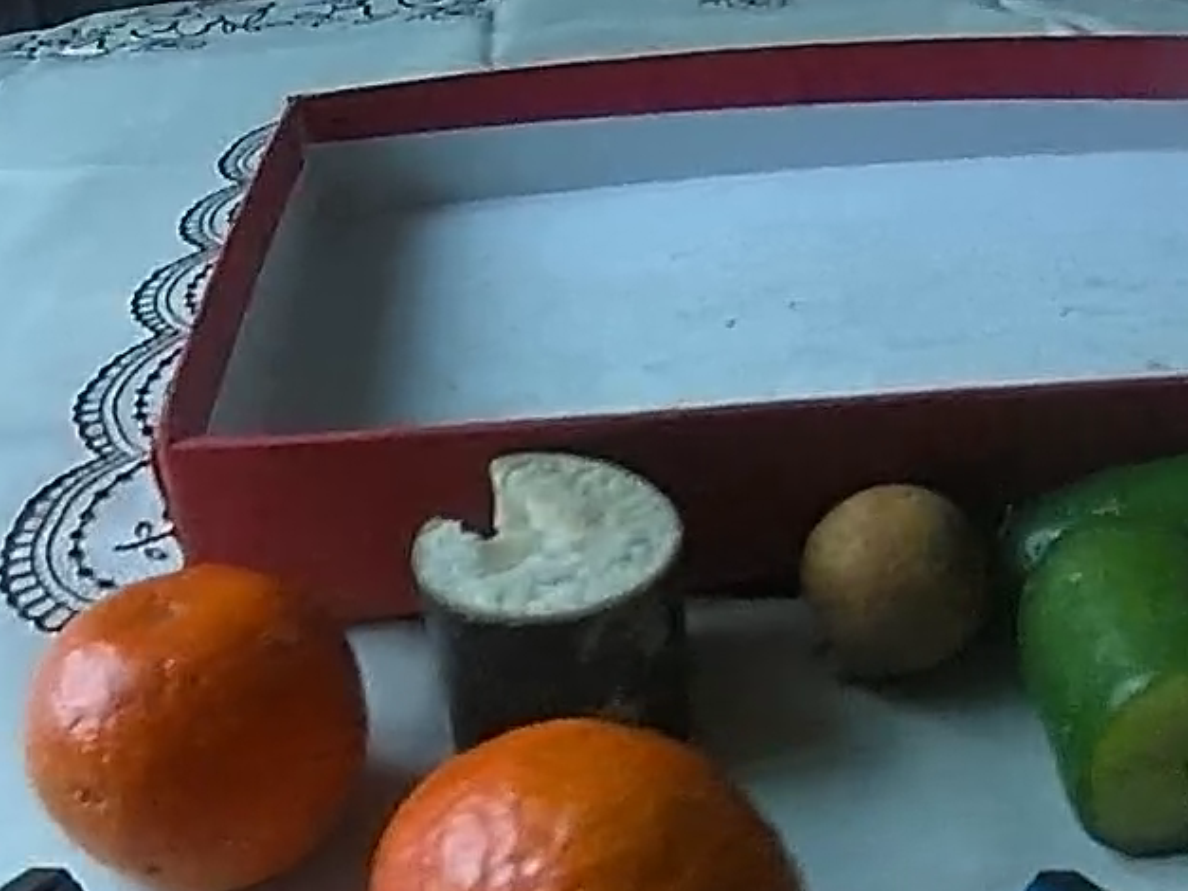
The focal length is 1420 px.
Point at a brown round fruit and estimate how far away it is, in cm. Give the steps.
Pixel: (900, 563)
Opposite edges: (861, 491), (934, 666)
Size in pixels = √((934 − 861)² + (666 − 491)²) = 190 px
Physical size ≈ 2.6 cm
Distance = focal length × physical size / size in pixels = 1420 × 2.6 / 190 = 19.4 cm
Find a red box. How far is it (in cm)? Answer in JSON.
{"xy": [774, 281], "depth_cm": 30.4}
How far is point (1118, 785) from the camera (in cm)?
16.1
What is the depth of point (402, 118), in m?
0.35
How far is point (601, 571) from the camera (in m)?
0.17
